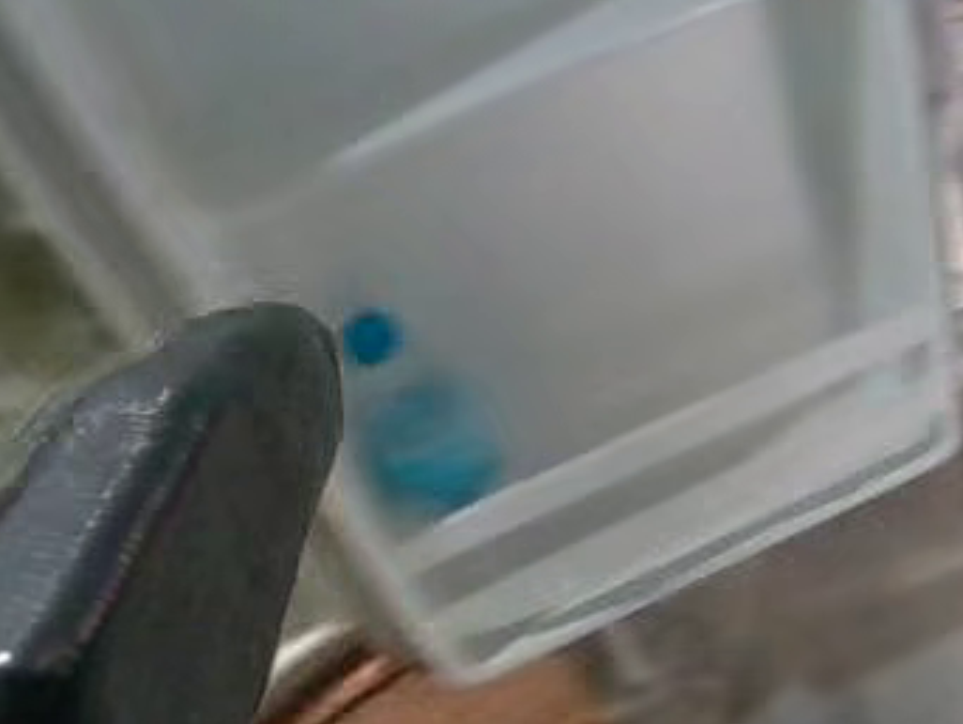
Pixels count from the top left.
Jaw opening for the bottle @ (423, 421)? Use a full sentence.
Edge to edge, the bottle @ (423, 421) spans 2.5 inches.
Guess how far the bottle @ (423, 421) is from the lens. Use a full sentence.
Judging by eye, the bottle @ (423, 421) is 25.2 inches from the camera.
